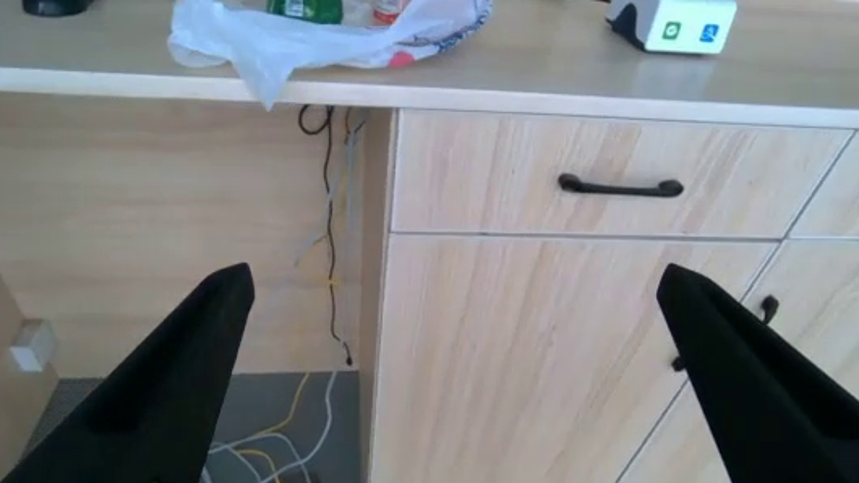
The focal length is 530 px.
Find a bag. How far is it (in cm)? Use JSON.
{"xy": [271, 46], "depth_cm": 37.5}
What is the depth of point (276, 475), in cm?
112.8
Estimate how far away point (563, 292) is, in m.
0.609
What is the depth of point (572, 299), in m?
0.618
